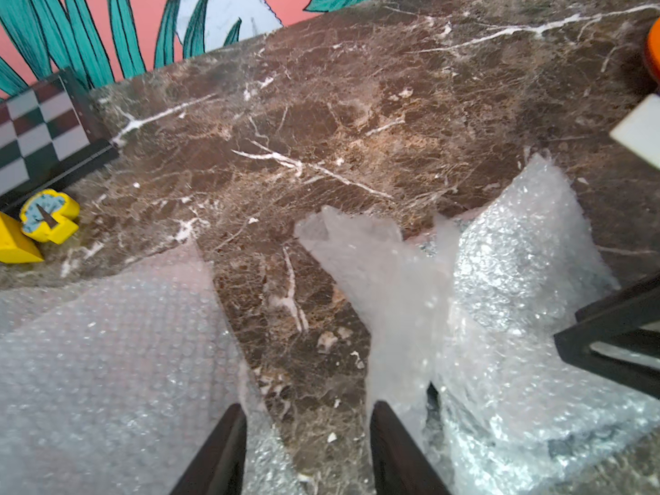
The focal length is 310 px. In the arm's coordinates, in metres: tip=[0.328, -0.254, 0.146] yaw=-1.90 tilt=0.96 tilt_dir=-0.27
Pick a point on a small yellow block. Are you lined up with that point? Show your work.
Small yellow block: at (1, 244)
Spot straight below the gripper: (322, 419)
Gap right in the image ≈ -0.282 m
Gap up in the image ≈ 0.131 m
Image right, in the arm's axes = (cos(yaw), sin(yaw)) = (cos(-1.90), sin(-1.90)) = (-0.323, -0.946)
Image up, in the arm's axes = (-sin(yaw), cos(yaw)) = (0.946, -0.323)
Move = gap right × image right + gap up × image up = -0.282 × (-0.323, -0.946) + 0.131 × (0.946, -0.323) = (0.215, 0.224) m
Goal = tip + move = (0.328, -0.254) + (0.215, 0.224) = (0.543, -0.030) m
Length of the move = √(0.215² + 0.224²) = 0.310 m
Lined up (within 0.02 m)? 0.310 ≥ 0.02, so no
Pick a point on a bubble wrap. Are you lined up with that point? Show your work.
Bubble wrap: at (120, 374)
Spot straight below the gripper: (322, 419)
Gap right in the image ≈ -0.157 m
Gap up in the image ≈ 0.029 m
Image right, in the arm's axes = (cos(yaw), sin(yaw)) = (cos(-1.90), sin(-1.90)) = (-0.323, -0.946)
Image up, in the arm's axes = (-sin(yaw), cos(yaw)) = (0.946, -0.323)
Move = gap right × image right + gap up × image up = -0.157 × (-0.323, -0.946) + 0.029 × (0.946, -0.323) = (0.078, 0.139) m
Goal = tip + move = (0.328, -0.254) + (0.078, 0.139) = (0.406, -0.115) m
Length of the move = √(0.078² + 0.139²) = 0.159 m
Lined up (within 0.02 m)? 0.159 ≥ 0.02, so no
